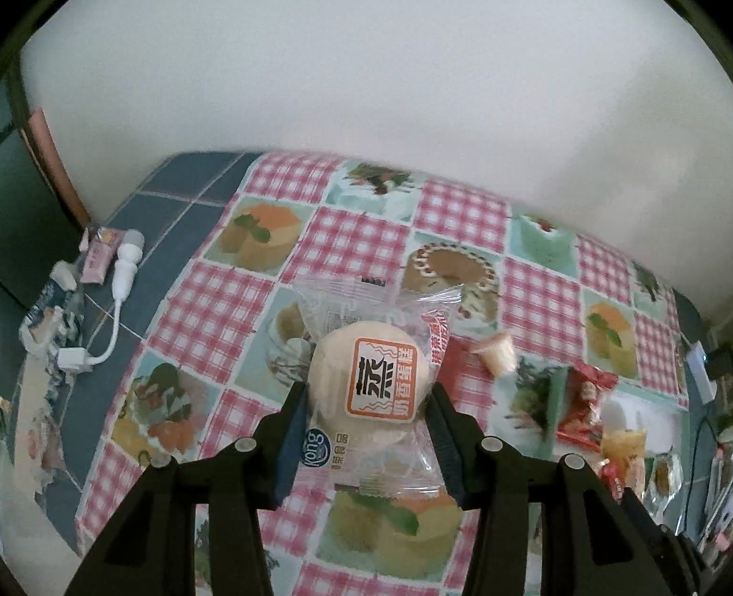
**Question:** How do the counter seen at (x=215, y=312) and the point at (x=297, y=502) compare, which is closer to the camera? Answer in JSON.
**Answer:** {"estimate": "point at (x=297, y=502)"}

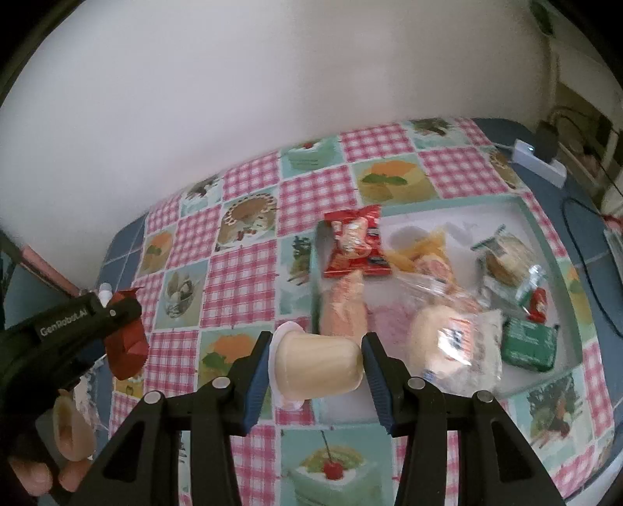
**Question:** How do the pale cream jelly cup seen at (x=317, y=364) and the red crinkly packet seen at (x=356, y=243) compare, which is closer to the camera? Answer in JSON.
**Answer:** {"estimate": "pale cream jelly cup"}

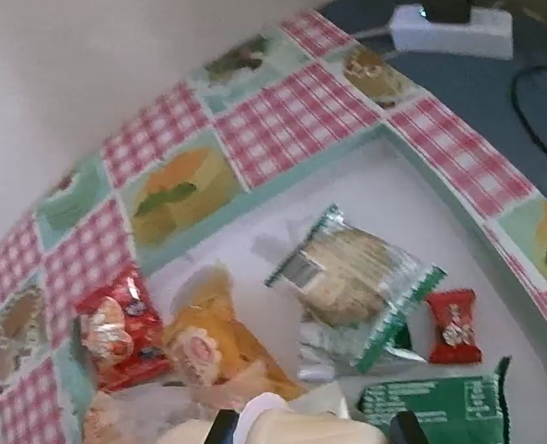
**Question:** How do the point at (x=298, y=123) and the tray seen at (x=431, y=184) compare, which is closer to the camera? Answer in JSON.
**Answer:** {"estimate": "tray seen at (x=431, y=184)"}

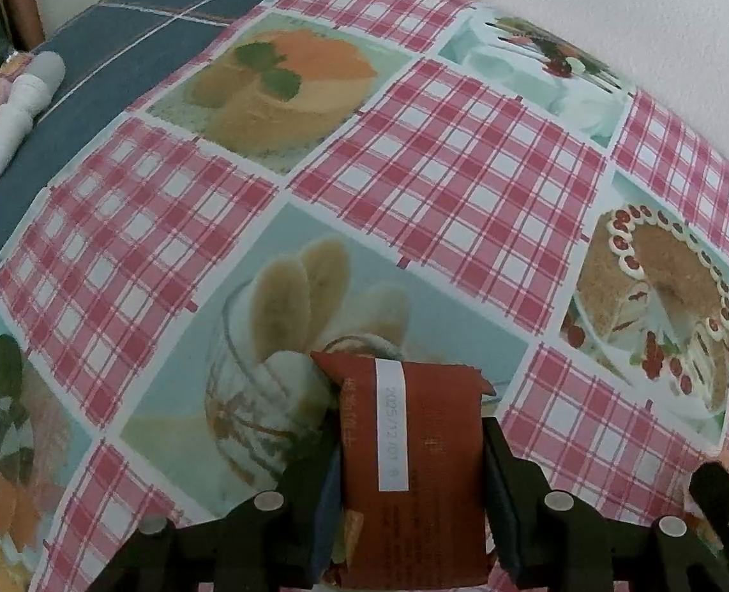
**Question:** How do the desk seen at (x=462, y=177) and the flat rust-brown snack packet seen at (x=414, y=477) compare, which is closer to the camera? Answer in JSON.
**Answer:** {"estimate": "flat rust-brown snack packet"}

